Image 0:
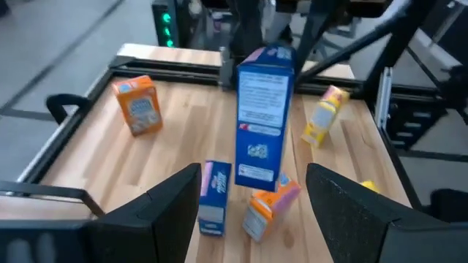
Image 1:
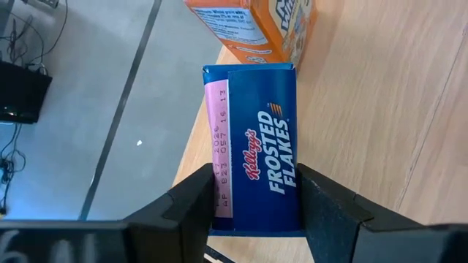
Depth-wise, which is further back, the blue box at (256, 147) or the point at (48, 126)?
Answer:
The point at (48, 126)
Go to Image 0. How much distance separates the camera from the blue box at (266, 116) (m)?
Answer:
Approximately 0.19 m
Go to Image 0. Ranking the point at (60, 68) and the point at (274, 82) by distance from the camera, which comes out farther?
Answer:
The point at (60, 68)
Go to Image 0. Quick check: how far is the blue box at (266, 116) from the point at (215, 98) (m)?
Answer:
Approximately 0.48 m
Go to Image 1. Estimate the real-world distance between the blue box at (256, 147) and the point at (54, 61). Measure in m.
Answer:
Approximately 2.75 m
